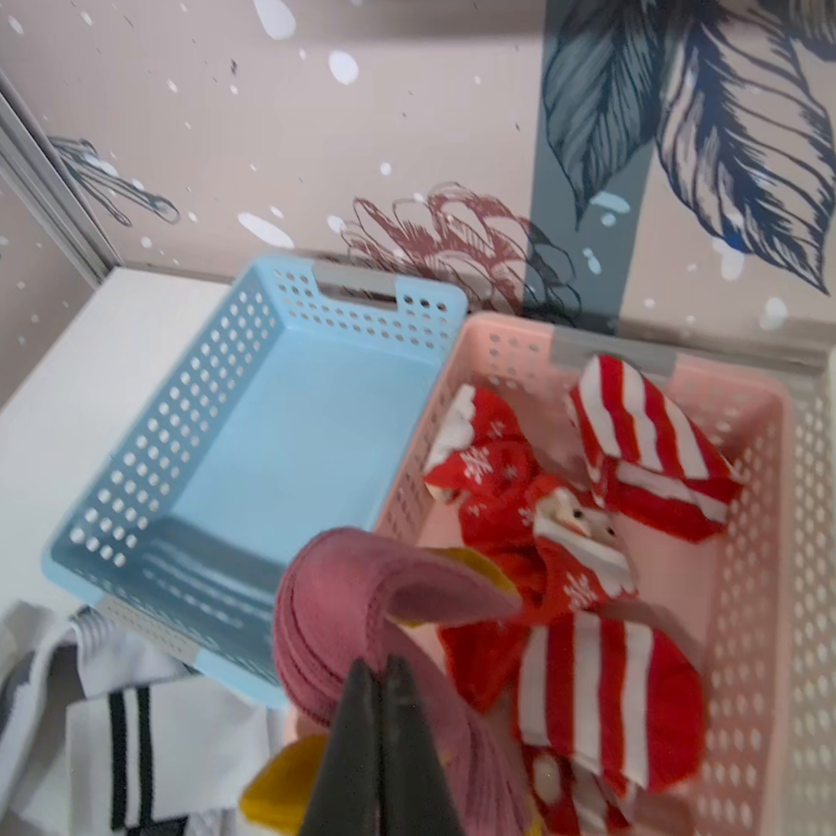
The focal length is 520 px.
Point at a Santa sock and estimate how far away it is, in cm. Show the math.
Location: (660, 473)
Edges: (576, 386), (710, 535)
Span in pixels = sqrt((710 - 576)**2 + (535 - 386)**2) = 200 px
Actual span ~ 13.1 cm
Depth = focal length * actual span / span in pixels = 520 * 13.1 / 200 = 34.1 cm
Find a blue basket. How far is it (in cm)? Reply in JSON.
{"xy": [257, 457], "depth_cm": 45.5}
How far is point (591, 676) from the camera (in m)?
0.293
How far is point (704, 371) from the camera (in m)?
0.333
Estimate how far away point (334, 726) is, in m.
0.076
